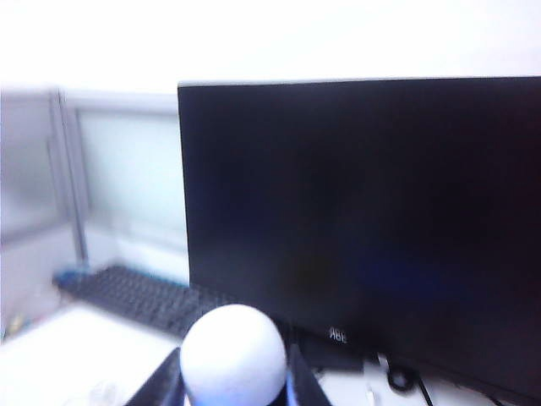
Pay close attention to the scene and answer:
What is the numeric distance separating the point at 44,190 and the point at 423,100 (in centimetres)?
84.1

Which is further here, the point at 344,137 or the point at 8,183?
the point at 8,183

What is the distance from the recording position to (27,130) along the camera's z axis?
0.810 metres

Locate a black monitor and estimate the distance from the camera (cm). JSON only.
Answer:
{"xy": [373, 220], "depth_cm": 43.1}

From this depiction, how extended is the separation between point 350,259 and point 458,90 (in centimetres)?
21.5

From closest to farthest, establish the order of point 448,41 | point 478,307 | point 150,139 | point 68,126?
point 478,307 → point 448,41 → point 150,139 → point 68,126

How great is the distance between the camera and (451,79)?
358 mm

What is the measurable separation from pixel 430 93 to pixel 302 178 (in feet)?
0.557

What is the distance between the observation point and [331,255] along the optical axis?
1.550 ft

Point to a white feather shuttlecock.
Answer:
(234, 354)

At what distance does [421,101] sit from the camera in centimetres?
37.6

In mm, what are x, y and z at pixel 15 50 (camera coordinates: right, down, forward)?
(-614, -358, 907)

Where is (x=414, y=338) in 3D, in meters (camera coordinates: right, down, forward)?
(0.158, 0.155, 0.438)

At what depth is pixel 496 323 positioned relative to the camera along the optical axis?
38.4cm

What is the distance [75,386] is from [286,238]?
14.50 inches

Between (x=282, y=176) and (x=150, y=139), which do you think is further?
(x=150, y=139)

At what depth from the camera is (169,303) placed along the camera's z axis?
2.308 ft

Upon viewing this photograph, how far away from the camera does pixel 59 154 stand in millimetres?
880

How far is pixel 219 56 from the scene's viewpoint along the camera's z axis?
2.093 feet
